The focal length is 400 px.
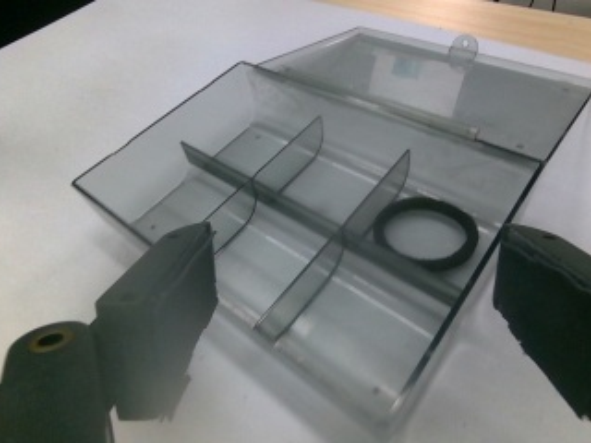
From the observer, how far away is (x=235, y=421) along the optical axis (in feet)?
0.528

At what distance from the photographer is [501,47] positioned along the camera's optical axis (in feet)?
0.930

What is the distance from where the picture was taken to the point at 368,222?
0.645 ft

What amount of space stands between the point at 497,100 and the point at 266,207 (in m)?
0.161

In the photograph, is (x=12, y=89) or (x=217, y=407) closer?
(x=217, y=407)

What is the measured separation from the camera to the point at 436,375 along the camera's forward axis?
0.156 m

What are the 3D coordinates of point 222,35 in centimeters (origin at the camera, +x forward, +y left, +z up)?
(37.2, 6.6, 17.1)

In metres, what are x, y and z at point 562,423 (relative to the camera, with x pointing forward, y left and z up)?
(0.138, -0.096, -0.073)

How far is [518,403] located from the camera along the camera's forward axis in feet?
0.475

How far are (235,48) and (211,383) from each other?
283 mm

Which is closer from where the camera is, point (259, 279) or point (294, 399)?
point (294, 399)

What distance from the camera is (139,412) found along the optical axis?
0.230 feet

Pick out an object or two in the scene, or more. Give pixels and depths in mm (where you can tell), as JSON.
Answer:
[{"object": "black ring", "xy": [425, 231]}, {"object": "clear divided box", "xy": [205, 198]}, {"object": "lid", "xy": [444, 83], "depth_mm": 266}]

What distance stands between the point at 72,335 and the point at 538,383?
159 millimetres

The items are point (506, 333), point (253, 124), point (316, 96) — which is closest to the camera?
point (506, 333)

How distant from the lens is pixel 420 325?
168 mm

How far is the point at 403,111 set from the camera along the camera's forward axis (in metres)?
0.193

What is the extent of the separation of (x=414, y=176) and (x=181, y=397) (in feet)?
0.507
